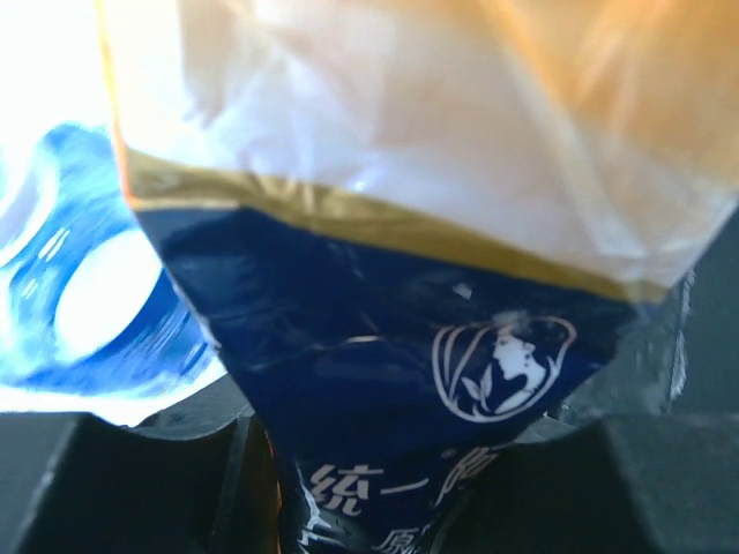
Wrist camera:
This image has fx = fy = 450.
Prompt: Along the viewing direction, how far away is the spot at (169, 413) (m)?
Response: 0.076 m

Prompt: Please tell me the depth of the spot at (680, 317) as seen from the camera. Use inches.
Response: 10.9 in

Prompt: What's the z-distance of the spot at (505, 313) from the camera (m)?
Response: 0.049 m

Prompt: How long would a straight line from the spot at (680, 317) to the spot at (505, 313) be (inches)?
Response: 11.6 in

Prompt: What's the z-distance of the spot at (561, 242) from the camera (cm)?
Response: 4.5 cm

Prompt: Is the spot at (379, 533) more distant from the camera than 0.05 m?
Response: yes

